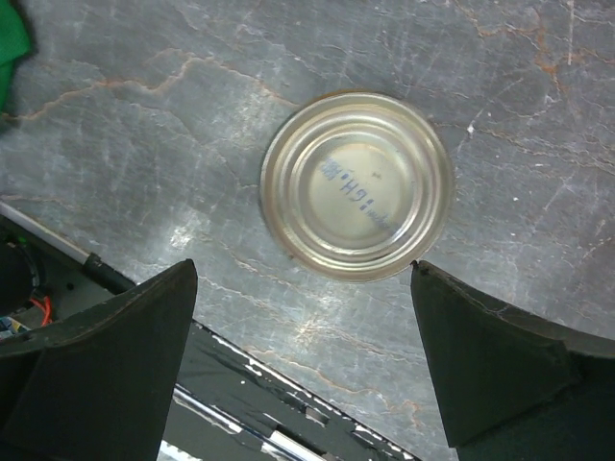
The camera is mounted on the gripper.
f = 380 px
Depth to the point at (446, 27), please. -> The depth is 0.241 m.
What's the distance from my viewpoint to the point at (531, 396)? -> 0.071 m, roughly.
What's the extra depth of the point at (188, 151) beyond the point at (519, 324)? -> 0.184 m.
